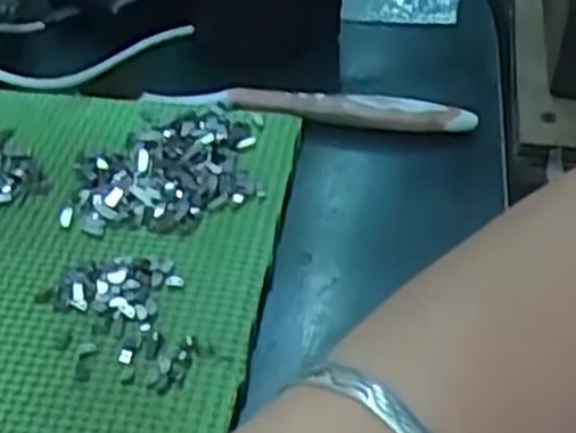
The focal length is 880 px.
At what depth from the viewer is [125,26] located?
0.46 metres

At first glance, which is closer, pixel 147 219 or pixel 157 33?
pixel 147 219

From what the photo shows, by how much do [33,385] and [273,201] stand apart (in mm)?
119

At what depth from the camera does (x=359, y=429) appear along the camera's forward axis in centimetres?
19.0

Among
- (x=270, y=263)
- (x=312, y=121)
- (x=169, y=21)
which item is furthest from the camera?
(x=169, y=21)

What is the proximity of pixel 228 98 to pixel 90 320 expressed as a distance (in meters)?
0.14

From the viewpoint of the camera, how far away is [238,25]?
0.46m

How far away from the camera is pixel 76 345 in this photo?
302 millimetres

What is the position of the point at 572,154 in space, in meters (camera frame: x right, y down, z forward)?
(0.136, -0.030, 0.412)

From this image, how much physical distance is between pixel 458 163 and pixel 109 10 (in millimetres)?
199

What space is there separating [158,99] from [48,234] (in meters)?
0.10

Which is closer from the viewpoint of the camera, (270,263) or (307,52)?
(270,263)

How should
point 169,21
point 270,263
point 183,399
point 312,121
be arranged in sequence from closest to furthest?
point 183,399, point 270,263, point 312,121, point 169,21

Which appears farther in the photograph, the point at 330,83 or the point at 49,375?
the point at 330,83

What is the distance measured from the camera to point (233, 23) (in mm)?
453

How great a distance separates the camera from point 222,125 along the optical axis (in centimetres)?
38.1

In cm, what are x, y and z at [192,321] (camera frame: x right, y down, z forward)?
(-3.3, 3.7, 30.8)

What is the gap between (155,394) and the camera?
28.5cm

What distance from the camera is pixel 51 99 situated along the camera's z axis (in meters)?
0.41

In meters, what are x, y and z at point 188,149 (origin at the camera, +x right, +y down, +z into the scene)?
(-0.041, -0.028, 0.369)

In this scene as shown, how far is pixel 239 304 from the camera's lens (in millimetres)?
315

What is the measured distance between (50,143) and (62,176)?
24 mm

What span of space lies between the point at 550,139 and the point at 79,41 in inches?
9.60
